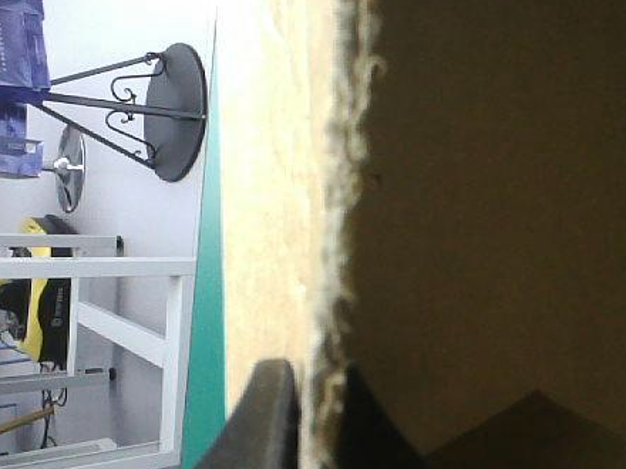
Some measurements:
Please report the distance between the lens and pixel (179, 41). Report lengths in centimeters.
243.7 cm.
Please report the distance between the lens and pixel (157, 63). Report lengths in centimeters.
261.1 cm.
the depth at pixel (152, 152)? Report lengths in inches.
106.5 in.
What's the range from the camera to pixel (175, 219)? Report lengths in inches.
103.7 in.
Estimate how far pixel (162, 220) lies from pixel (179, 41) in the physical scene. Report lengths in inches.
27.2 in.
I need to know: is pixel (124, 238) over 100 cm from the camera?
Yes.
